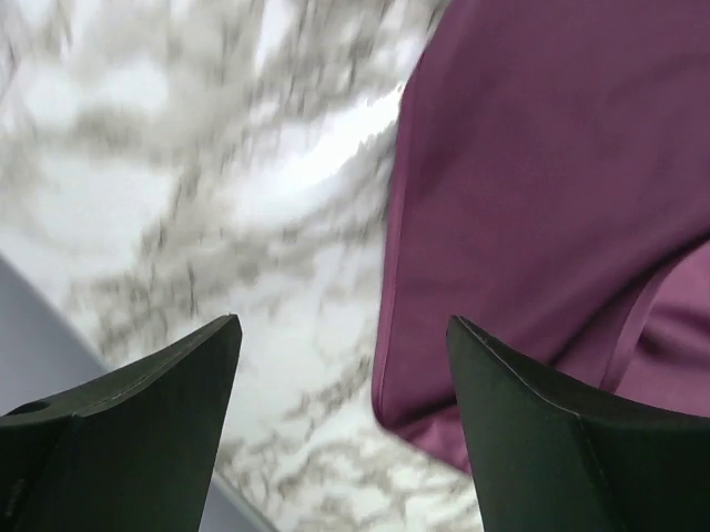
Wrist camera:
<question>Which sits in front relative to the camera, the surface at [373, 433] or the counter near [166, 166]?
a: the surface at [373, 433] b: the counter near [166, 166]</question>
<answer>b</answer>
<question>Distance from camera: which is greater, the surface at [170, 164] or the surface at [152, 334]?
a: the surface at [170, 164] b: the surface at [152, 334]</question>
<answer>b</answer>
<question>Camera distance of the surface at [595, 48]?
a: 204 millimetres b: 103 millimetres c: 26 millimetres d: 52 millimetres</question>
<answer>a</answer>
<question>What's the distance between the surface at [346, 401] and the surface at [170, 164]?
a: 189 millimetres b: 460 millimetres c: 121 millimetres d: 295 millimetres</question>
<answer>a</answer>
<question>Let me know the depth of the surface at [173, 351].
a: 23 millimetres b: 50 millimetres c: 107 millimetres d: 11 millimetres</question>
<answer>c</answer>
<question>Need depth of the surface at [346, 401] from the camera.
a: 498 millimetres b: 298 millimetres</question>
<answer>b</answer>
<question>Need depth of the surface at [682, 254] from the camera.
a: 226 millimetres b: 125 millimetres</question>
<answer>a</answer>
